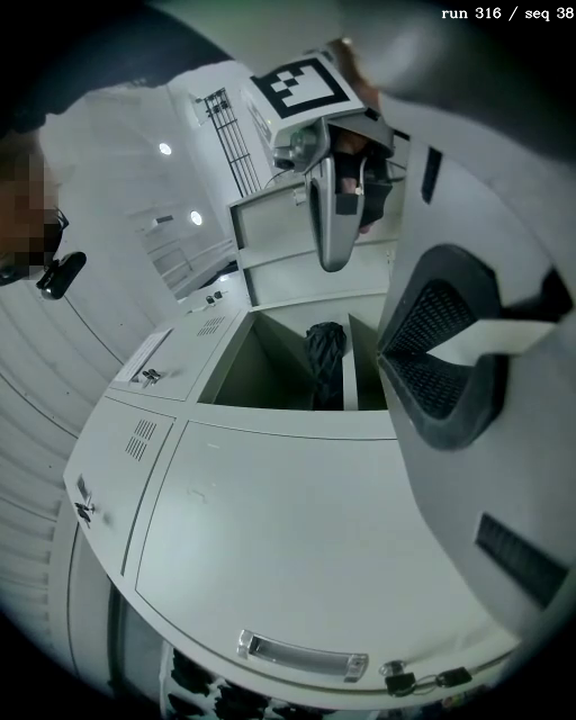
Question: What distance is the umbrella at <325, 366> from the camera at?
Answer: approx. 28.6 centimeters

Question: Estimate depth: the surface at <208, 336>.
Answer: approx. 36.4 centimeters

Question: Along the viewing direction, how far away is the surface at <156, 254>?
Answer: approx. 355.4 centimeters

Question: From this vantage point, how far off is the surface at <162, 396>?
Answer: approx. 27.1 centimeters

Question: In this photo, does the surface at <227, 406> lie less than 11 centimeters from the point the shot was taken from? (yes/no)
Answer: no

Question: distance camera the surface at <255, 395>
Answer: approx. 40.6 centimeters

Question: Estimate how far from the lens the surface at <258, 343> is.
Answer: approx. 46.1 centimeters

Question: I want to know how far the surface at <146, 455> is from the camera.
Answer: approx. 19.0 centimeters

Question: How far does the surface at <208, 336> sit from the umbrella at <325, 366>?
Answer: approx. 26.6 centimeters

